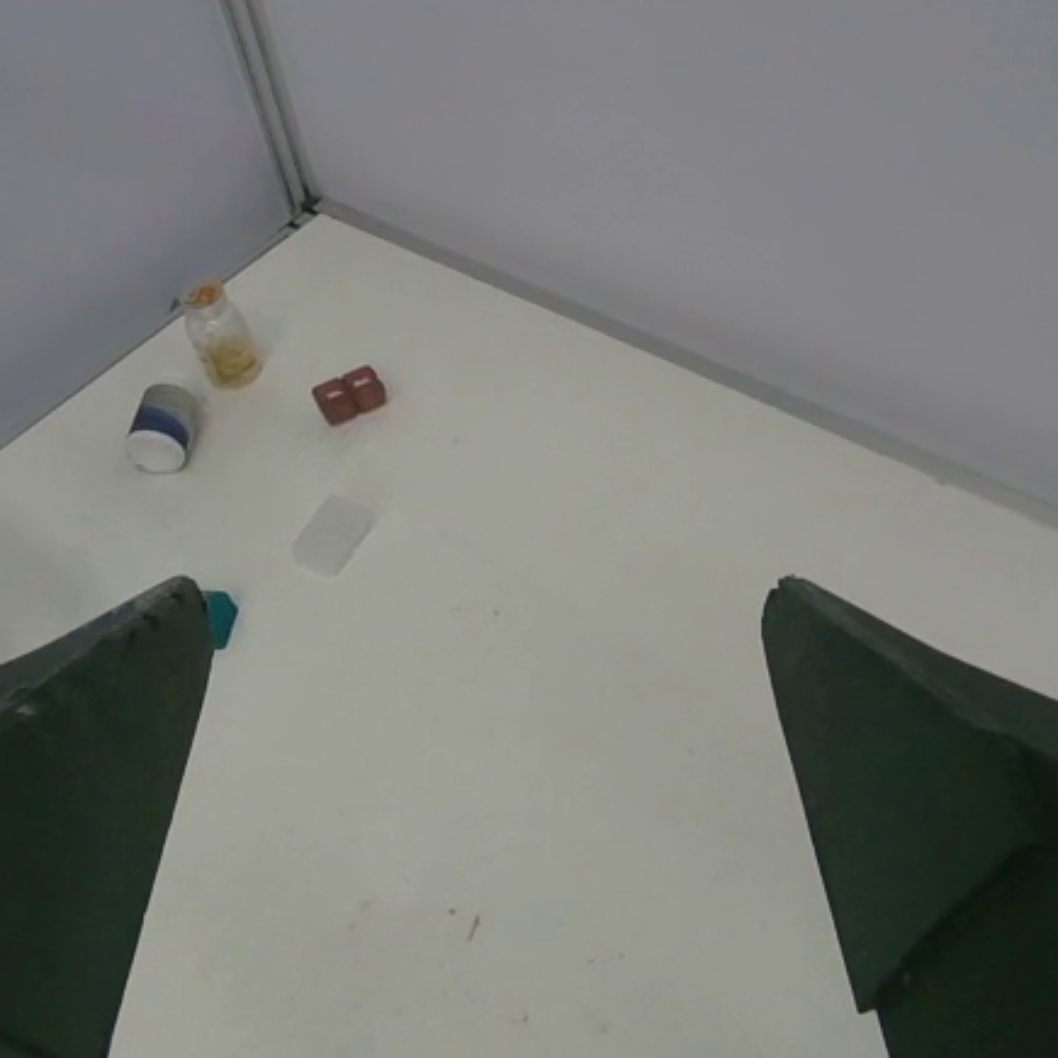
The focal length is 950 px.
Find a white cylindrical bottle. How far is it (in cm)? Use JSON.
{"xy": [161, 426], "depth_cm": 80.0}
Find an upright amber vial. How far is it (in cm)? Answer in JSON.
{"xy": [222, 334], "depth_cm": 84.2}
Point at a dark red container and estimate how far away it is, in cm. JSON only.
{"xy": [361, 390], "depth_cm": 82.6}
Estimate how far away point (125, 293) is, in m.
0.997
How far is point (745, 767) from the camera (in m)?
0.601
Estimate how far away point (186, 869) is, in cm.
59.7
